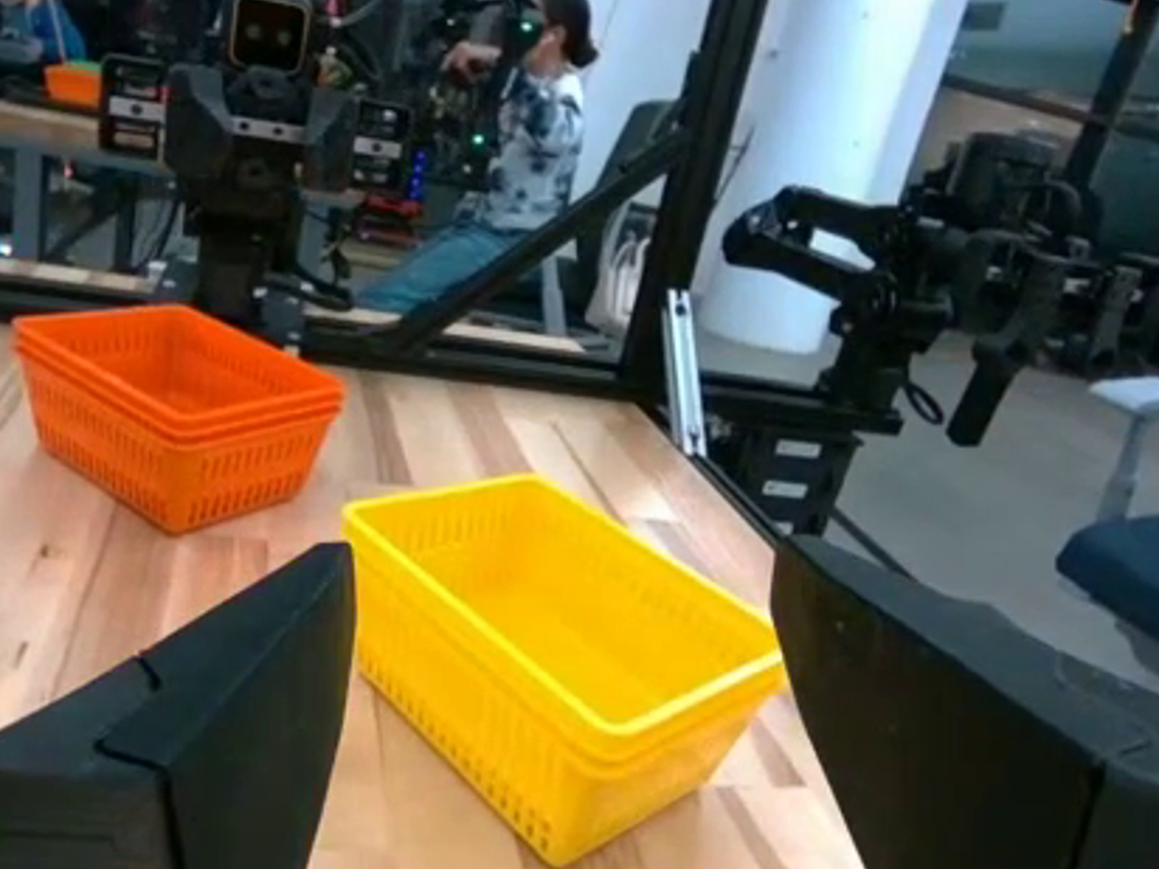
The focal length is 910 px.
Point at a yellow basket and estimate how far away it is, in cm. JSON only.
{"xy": [530, 586], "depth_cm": 42.7}
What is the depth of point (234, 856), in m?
0.07
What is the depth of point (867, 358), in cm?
88.1
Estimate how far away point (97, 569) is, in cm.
41.9
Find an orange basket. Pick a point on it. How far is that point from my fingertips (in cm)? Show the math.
Where the fingertips would meet: at (563, 582), depth: about 11.0 cm
Orange basket: at (192, 485), depth: about 44.6 cm
Forward = object depth - fingertip depth = 44.6 - 11.0 = 33.6 cm
Right of the fingertips: about -15.0 cm
Down from the fingertips: about 1.1 cm
Distance = sqrt(forward^2 + right^2 + down^2) = sqrt(33.6^2 + (-15.0)^2 + 1.1^2) = 36.8 cm
